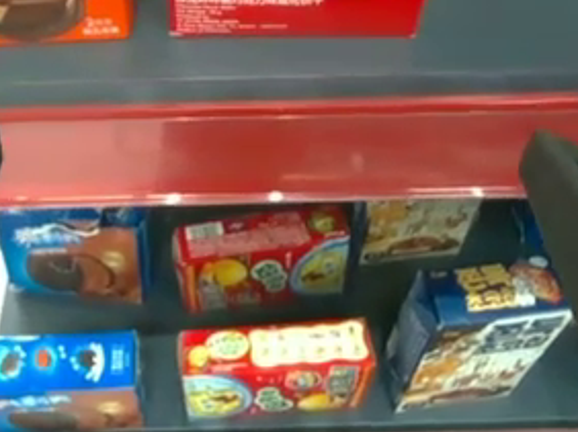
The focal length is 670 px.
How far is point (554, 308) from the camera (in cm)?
44.6
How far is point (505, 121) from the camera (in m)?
0.24
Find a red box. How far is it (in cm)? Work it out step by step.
Pixel: (296, 365)
Edge pixels: (182, 376), (376, 362)
Size in pixels = √((376 - 182)² + (376 - 362)²) = 195 px
Actual size ≈ 14.3 cm
Distance from the camera = focal length × actual size / size in pixels = 670 × 14.3 / 195 = 49.1 cm
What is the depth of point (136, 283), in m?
0.60
